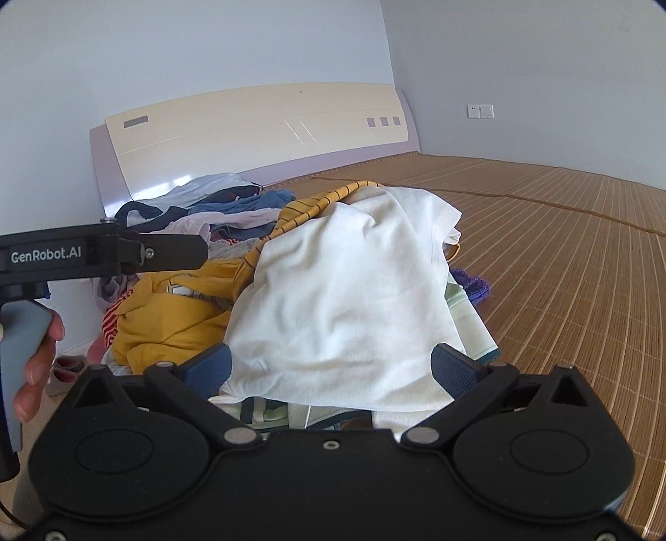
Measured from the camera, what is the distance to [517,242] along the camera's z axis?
0.45 metres

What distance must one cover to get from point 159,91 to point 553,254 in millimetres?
1616

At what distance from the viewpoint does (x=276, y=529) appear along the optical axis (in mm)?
34

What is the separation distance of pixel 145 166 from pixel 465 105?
1751 mm

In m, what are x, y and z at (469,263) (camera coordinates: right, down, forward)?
(0.201, -0.014, 0.416)

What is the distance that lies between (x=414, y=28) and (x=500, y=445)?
2240mm

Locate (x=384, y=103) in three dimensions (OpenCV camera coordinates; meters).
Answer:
(0.366, -1.148, 1.856)

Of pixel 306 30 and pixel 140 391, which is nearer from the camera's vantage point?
pixel 140 391

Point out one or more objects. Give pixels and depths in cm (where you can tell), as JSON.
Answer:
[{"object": "cream headboard", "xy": [258, 124], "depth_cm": 141.6}, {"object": "yellow striped shirt", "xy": [316, 204]}, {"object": "yellow printed shirt", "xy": [166, 312]}, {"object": "white garment", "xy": [345, 300]}]

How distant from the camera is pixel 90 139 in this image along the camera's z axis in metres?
0.97

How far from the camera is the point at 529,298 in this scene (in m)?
0.31

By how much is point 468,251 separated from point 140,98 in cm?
149.9

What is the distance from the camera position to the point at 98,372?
7.1cm

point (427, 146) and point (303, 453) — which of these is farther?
point (427, 146)

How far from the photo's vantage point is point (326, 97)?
5.296 feet

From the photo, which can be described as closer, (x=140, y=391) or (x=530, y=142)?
(x=140, y=391)

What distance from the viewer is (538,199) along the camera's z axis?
25.79 inches

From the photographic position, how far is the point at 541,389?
0.220ft
